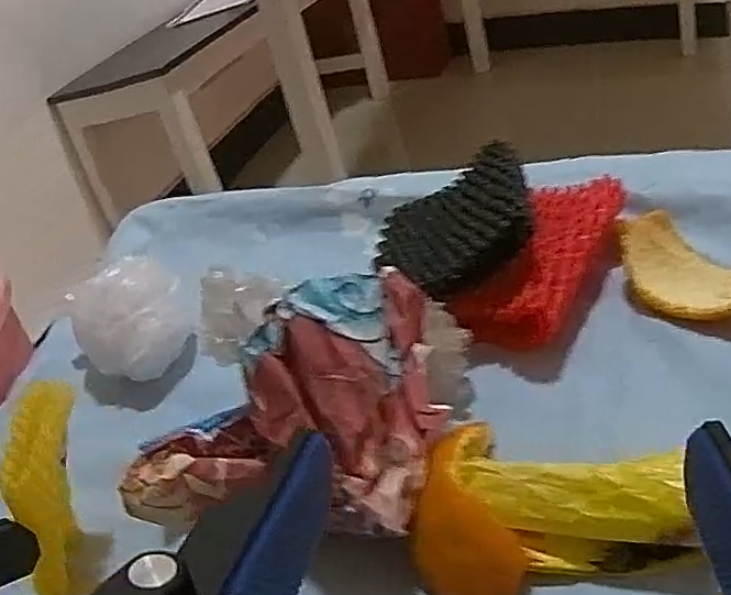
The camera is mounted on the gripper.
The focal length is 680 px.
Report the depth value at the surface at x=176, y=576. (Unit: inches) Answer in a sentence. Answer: It's roughly 3.1in from the lens.
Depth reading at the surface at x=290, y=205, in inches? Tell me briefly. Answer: 15.8in.
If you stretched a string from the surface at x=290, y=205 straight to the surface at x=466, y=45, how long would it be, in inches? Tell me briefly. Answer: Approximately 70.0in.
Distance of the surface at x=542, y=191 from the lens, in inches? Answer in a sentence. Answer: It's roughly 12.4in from the lens.
